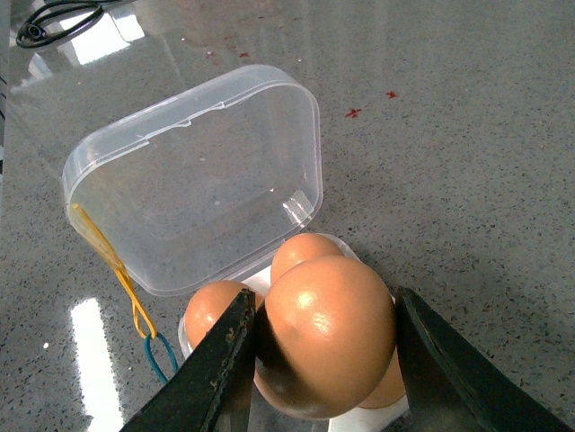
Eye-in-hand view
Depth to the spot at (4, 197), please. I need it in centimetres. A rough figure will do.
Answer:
~37 centimetres
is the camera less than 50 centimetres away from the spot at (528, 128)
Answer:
Yes
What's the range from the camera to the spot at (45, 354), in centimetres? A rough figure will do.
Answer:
~24 centimetres
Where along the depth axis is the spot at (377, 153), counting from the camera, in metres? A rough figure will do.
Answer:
~0.30 metres
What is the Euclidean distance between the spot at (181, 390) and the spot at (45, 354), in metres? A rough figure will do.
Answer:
~0.23 metres
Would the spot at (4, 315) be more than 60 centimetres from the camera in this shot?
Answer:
No
